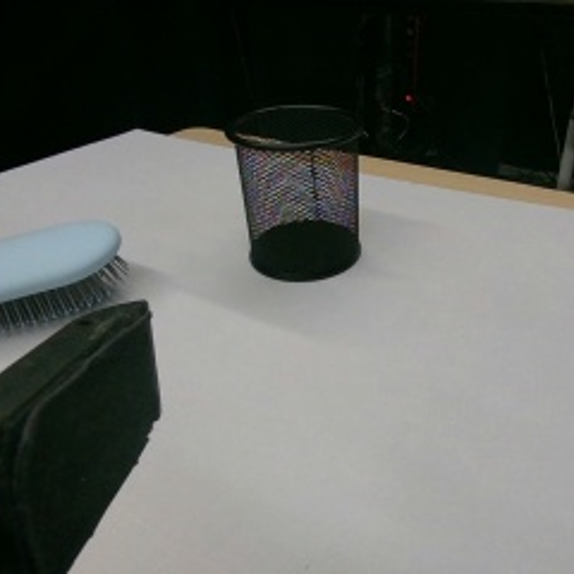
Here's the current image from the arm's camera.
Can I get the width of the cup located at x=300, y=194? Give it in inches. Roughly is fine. 3
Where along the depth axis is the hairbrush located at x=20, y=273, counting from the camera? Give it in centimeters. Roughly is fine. 31
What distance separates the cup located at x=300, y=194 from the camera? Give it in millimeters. 325
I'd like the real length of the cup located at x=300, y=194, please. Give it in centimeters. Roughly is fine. 13
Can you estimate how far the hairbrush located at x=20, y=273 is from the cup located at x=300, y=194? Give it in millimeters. 173
